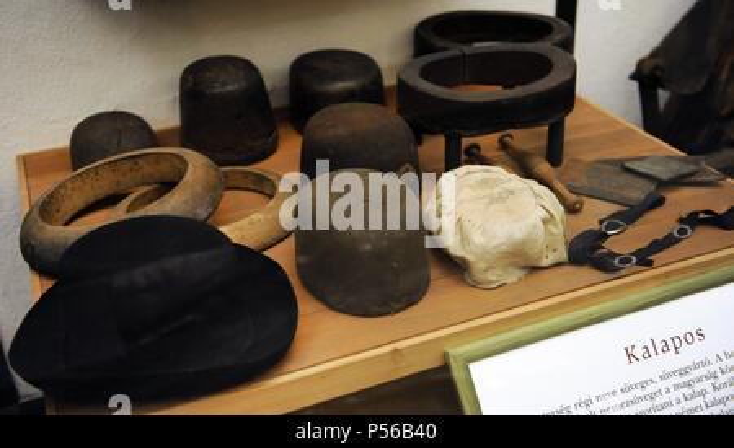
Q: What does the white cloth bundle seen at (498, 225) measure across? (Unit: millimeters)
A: About 178 millimeters.
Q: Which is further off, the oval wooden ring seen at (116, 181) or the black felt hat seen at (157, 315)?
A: The oval wooden ring.
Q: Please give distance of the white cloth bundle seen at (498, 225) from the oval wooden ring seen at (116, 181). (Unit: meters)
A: About 0.559 meters.
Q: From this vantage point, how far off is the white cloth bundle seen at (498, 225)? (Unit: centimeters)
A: About 131.2 centimeters.
